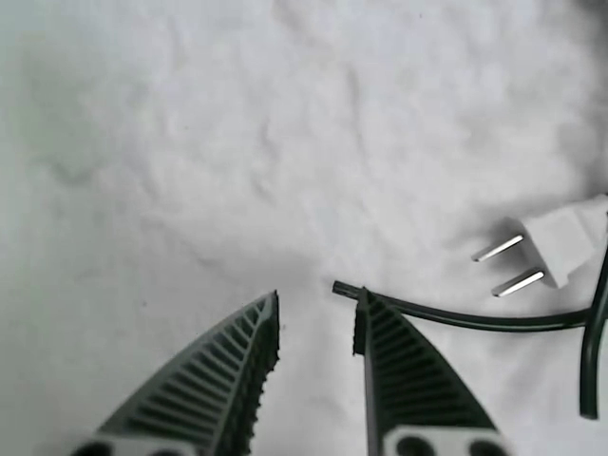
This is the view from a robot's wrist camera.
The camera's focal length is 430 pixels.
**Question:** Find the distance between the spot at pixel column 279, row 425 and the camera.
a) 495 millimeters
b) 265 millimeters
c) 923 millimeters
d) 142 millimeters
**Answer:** d

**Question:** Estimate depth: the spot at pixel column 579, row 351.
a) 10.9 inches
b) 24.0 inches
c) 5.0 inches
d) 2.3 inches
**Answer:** c

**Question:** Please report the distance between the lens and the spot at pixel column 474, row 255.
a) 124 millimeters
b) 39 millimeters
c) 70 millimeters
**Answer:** a

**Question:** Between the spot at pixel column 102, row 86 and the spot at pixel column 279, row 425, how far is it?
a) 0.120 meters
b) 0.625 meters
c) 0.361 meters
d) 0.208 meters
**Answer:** a

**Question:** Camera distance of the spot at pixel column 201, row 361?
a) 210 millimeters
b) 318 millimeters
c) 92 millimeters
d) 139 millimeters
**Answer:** c

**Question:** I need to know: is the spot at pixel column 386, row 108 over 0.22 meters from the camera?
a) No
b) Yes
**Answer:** a

